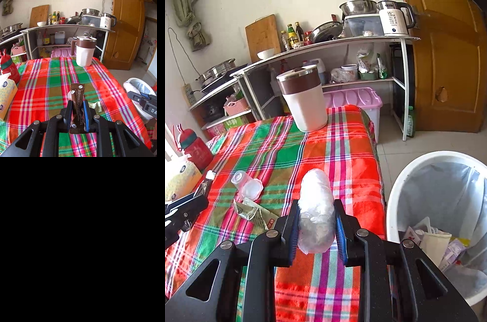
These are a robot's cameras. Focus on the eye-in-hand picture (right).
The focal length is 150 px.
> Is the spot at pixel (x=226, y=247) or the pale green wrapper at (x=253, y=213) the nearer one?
spot at pixel (x=226, y=247)
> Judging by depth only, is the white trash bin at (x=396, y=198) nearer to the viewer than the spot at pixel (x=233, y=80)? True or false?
True
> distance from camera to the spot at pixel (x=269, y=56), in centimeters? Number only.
75.3
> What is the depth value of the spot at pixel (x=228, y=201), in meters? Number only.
0.223
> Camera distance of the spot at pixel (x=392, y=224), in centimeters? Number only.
14.7
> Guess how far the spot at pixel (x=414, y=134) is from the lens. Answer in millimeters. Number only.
1000
